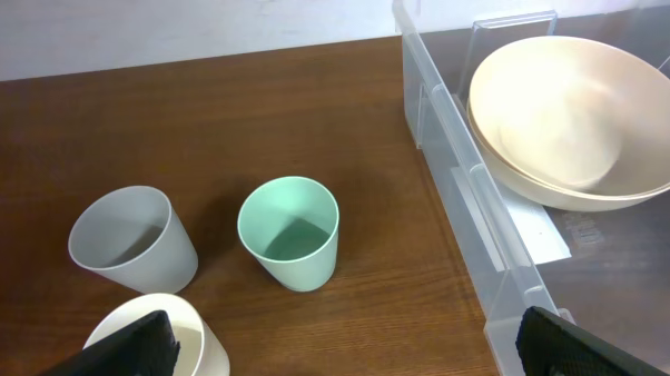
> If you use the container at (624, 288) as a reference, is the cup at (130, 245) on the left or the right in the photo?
left
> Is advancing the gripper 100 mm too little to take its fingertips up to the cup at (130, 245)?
yes
